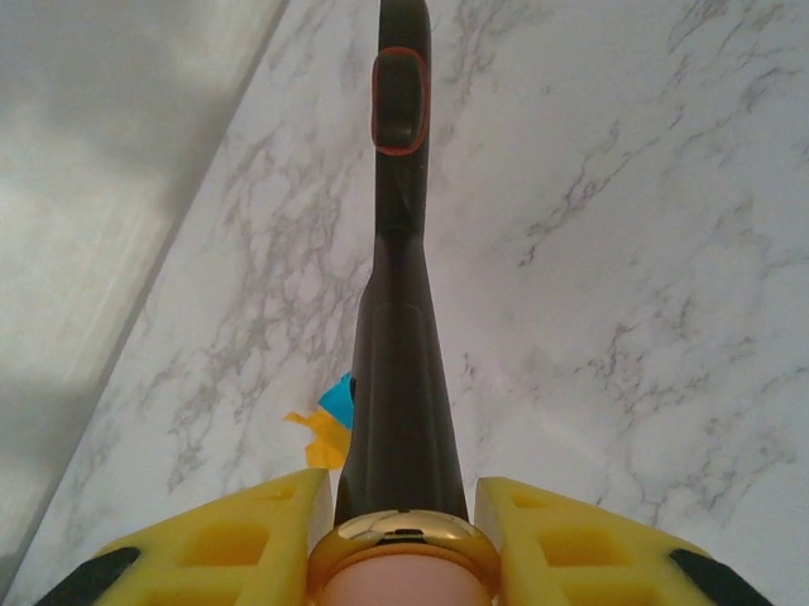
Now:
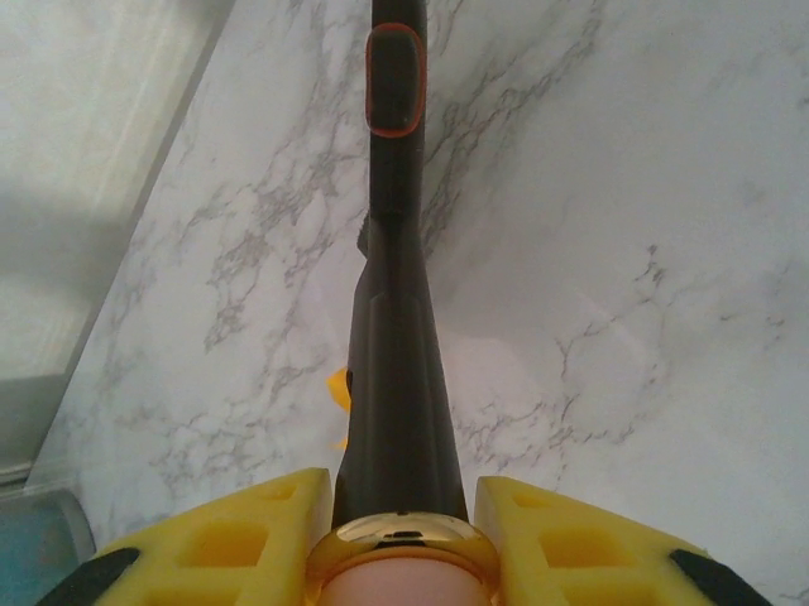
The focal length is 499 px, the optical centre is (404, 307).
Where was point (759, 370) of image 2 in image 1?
[533, 419]
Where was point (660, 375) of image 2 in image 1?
[485, 434]
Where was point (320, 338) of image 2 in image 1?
[265, 459]
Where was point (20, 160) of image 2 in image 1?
[7, 353]
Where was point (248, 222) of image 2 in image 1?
[202, 378]
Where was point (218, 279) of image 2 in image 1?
[178, 427]
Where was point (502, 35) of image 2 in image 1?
[364, 236]
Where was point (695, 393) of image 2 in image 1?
[505, 441]
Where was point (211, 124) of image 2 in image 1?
[168, 306]
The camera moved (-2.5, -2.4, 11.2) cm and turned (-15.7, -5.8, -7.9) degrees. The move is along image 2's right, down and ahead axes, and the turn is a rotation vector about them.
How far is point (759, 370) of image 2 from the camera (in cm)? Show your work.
Same point in image 1: (533, 419)
Lens distortion: small
Without the rotation = (533, 419) rotated by (15.7, 5.8, 7.9) degrees = (577, 302)
Shift in x = 577 − 759 = -182 px
Pixels from centre = 577 − 404 = 173 px
Depth = (focal length × move right − pixels from centre × move ahead) ÷ shift = (499 × (-2.5) − 173 × 11.2) ÷ (-182) = (-1247.5 − 1937.6) ÷ (-182) = -3185.1 ÷ (-182) = 17.5 cm
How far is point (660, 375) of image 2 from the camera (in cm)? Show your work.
Same point in image 1: (485, 434)
Lens distortion: small
Without the rotation = (485, 434) rotated by (15.7, 5.8, 7.9) degrees = (526, 309)
Shift in x = 526 − 660 = -134 px
Pixels from centre = 526 − 404 = 122 px
Depth = (focal length × move right − pixels from centre × move ahead) ÷ shift = (499 × (-2.5) − 122 × 11.2) ÷ (-134) = (-1247.5 − 1366.4) ÷ (-134) = -2613.9 ÷ (-134) = 19.5 cm
